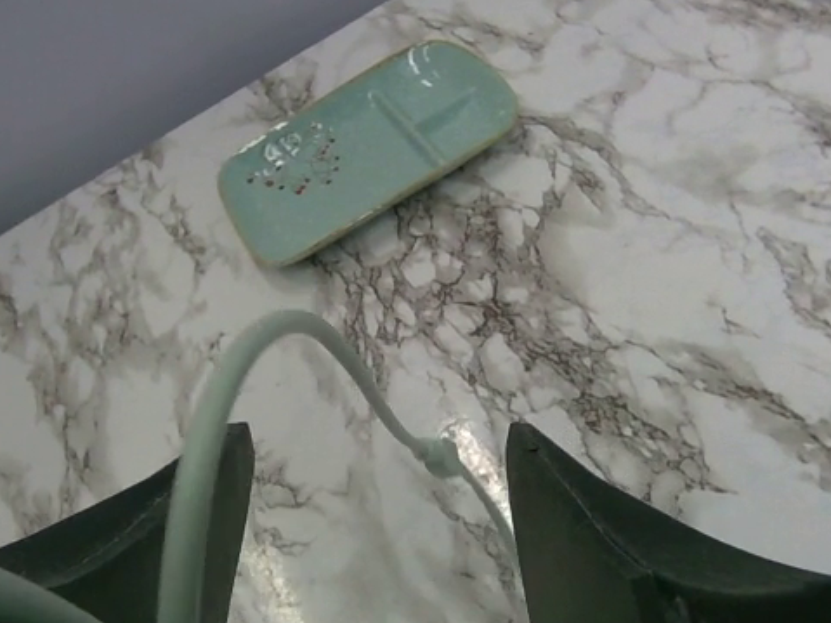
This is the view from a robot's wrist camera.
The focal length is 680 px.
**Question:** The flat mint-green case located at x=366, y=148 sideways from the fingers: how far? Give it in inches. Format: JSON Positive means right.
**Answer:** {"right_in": -0.8}

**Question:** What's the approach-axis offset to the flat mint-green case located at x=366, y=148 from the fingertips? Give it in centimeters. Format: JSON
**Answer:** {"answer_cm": 36.9}

